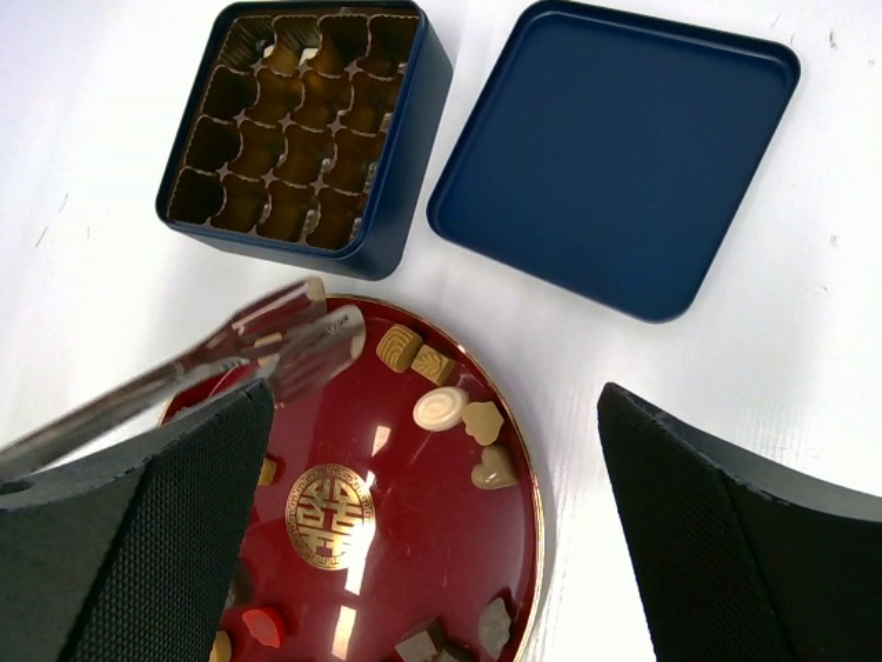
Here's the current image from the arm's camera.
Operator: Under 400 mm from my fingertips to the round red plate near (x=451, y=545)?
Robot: Yes.
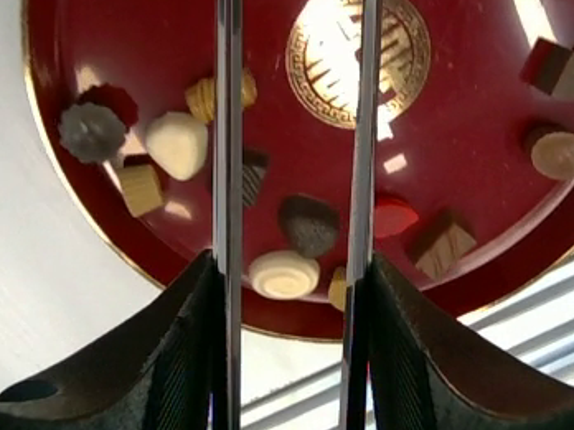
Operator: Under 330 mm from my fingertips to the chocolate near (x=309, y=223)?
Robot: Yes.
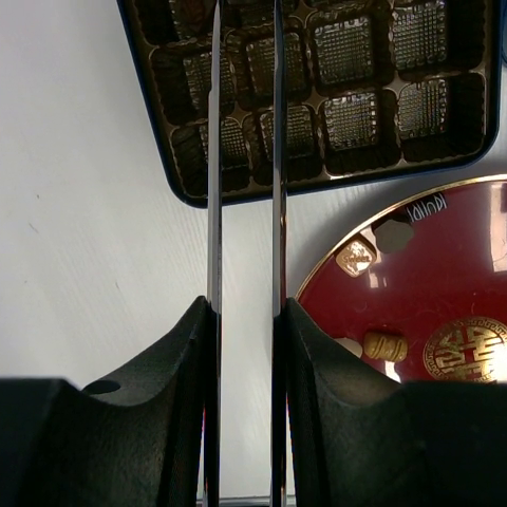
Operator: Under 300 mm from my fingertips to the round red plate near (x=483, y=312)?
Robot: Yes.
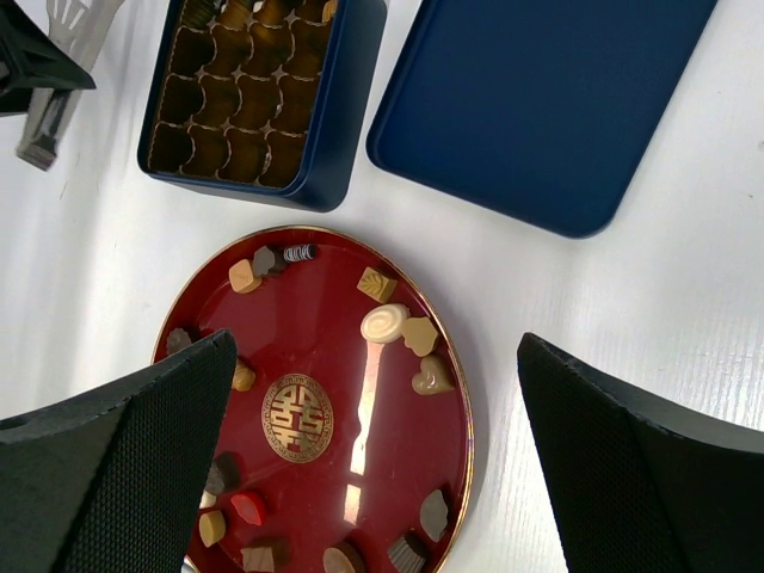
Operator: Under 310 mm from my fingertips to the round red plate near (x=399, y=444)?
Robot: Yes.
